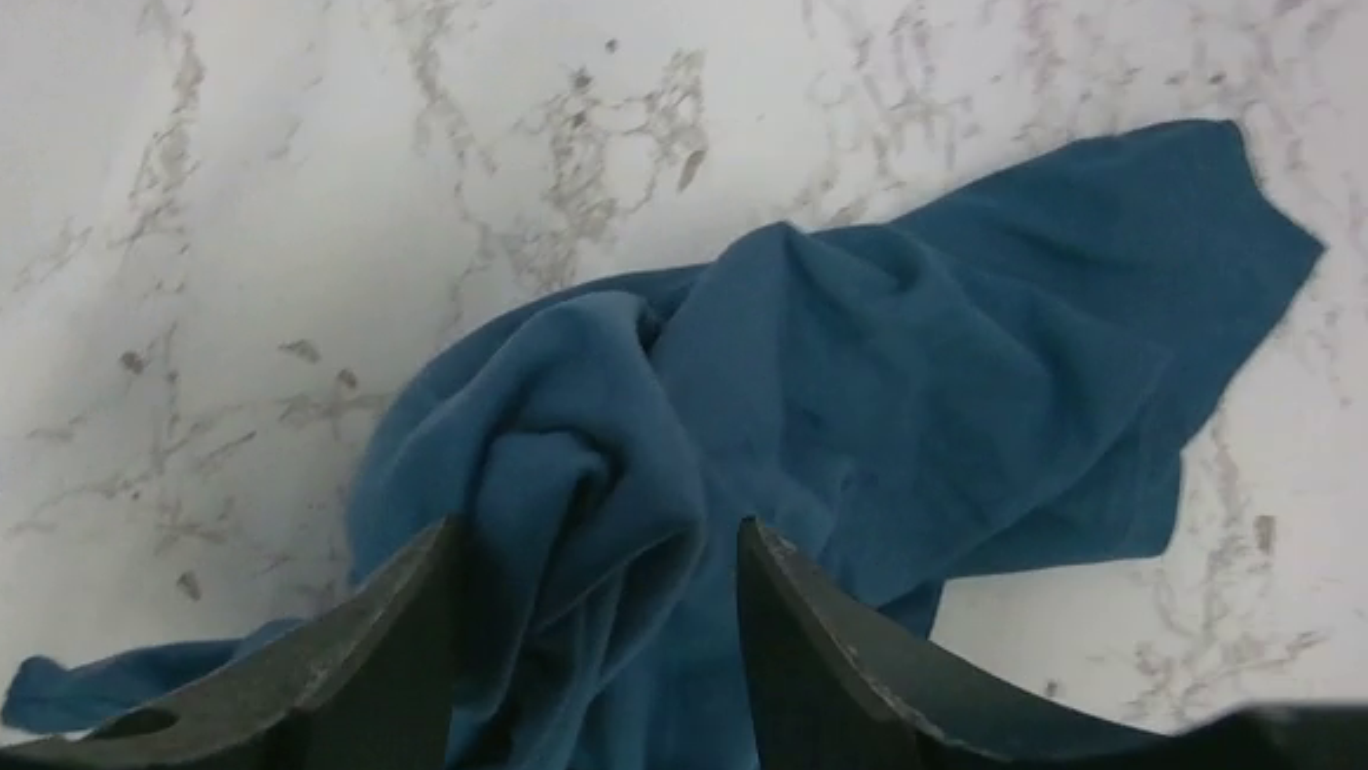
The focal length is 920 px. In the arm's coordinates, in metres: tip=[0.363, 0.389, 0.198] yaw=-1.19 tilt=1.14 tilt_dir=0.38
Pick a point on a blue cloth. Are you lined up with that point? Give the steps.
Blue cloth: at (961, 389)
Where the gripper would land if it went straight down: (598, 555)
Offset right in the picture ≈ 0.116 m
Offset up in the picture ≈ 0.068 m
Picture right, in the arm's axes = (cos(yaw), sin(yaw)) = (cos(-1.19), sin(-1.19)) = (0.372, -0.928)
Picture up, in the arm's axes = (-sin(yaw), cos(yaw)) = (0.928, 0.372)
Move = offset right × picture right + offset up × picture up = 0.116 × (0.372, -0.928) + 0.068 × (0.928, 0.372) = (0.106, -0.082) m
New position = tip + move = (0.363, 0.389) + (0.106, -0.082) = (0.469, 0.307) m
Length of the move = √(0.106² + (-0.082)²) = 0.134 m
Lined up (within 0.02 m)? 0.134 ≥ 0.02, so no
